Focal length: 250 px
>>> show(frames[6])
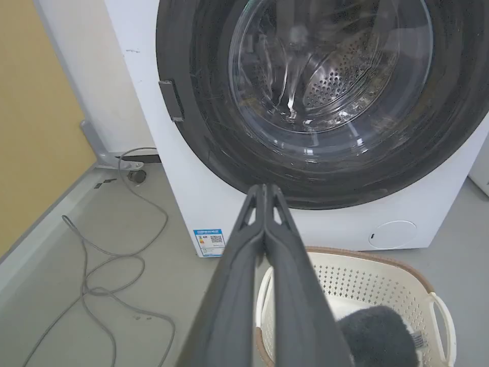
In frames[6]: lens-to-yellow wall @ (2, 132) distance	71.5 centimeters.
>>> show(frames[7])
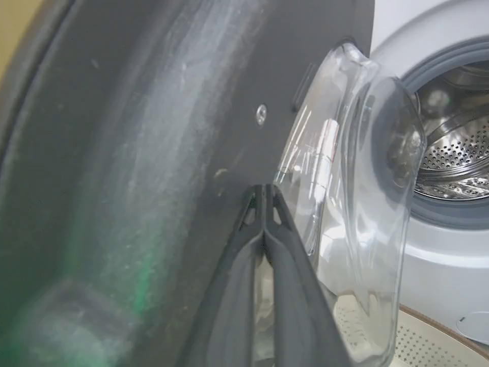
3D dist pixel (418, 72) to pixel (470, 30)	8.2 centimeters.
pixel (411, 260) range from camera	49.5 centimeters.
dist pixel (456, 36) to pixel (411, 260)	42.3 centimeters.
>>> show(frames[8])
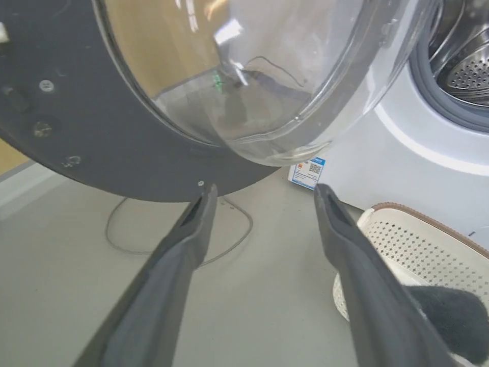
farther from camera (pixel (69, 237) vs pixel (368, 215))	Pixel (69, 237).
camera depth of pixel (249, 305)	49.9 centimeters.
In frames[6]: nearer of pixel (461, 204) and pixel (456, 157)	Pixel (456, 157).
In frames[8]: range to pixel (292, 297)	50.5 centimeters.
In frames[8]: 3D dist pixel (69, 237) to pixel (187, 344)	38.9 centimeters.
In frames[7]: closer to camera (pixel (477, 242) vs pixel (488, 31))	Pixel (488, 31).
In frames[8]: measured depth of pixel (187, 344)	45.5 centimeters.
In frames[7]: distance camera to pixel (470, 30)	29.8 centimeters.
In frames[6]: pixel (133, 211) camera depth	92.4 centimeters.
